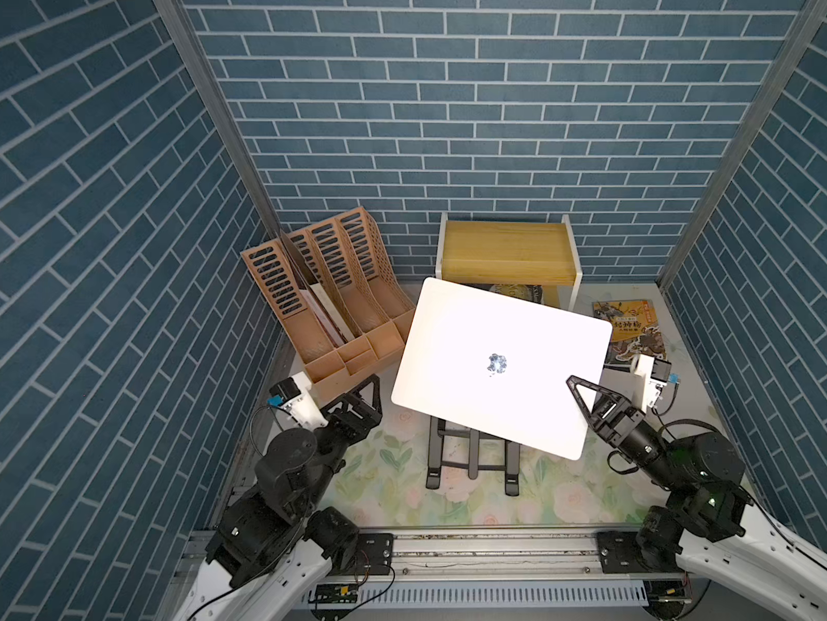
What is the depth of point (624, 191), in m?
1.029
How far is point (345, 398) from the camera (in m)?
0.567
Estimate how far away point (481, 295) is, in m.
0.611
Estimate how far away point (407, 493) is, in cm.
82.5
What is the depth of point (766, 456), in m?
0.849
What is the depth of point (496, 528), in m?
0.788
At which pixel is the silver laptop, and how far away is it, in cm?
(499, 366), 58.9 cm
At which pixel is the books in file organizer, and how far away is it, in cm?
(337, 334), 93.8 cm
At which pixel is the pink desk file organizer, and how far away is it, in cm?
(341, 301), 102.3 cm
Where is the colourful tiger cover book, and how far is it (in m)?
(635, 331), 1.083 m
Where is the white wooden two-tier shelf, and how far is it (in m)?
(540, 260), 0.824 m
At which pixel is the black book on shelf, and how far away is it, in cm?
(523, 291), 97.1 cm
